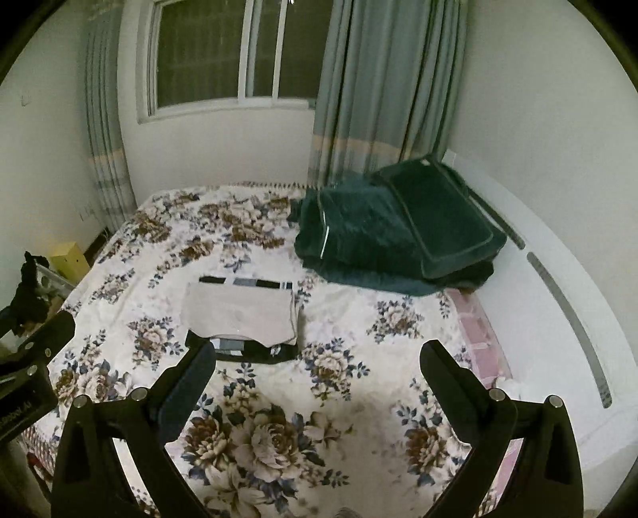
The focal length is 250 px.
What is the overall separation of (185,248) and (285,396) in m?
0.795

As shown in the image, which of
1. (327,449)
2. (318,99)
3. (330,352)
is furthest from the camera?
(318,99)

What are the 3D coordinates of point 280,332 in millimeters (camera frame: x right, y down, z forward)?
(-114, 194, 742)

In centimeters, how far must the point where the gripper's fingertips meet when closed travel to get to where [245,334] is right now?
63.7

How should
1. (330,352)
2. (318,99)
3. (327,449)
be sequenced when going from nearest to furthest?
1. (327,449)
2. (330,352)
3. (318,99)

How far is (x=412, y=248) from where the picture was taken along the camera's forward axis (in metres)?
0.935

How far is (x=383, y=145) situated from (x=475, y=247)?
0.958 meters

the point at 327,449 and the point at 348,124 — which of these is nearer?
the point at 327,449

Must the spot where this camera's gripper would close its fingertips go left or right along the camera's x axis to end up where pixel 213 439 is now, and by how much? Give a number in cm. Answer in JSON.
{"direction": "left", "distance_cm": 28.7}

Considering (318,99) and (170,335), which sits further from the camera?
(318,99)

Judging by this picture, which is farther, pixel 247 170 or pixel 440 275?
pixel 247 170

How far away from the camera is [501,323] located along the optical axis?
3.041 ft

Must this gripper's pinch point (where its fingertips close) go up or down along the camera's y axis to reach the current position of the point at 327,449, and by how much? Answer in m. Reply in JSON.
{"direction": "down", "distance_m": 0.451}

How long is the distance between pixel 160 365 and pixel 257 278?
0.503 meters

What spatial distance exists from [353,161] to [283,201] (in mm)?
575

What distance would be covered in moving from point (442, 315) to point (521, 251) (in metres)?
0.492

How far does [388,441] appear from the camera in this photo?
1.809ft

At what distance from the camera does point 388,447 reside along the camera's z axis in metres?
0.538

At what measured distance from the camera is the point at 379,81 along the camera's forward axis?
1134mm

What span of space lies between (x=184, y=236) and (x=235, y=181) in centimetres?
74.7

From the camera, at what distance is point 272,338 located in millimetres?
726

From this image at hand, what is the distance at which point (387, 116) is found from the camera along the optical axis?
1.321m

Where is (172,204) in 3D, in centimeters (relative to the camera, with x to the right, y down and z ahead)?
(-89.6, -40.8, 129.6)

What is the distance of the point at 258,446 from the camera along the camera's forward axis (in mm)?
534

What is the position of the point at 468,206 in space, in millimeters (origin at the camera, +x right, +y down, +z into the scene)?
(706, -300, 962)

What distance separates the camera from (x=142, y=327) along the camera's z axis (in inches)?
27.52

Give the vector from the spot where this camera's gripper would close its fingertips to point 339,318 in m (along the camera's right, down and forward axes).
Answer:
(0.081, 0.137, 0.745)
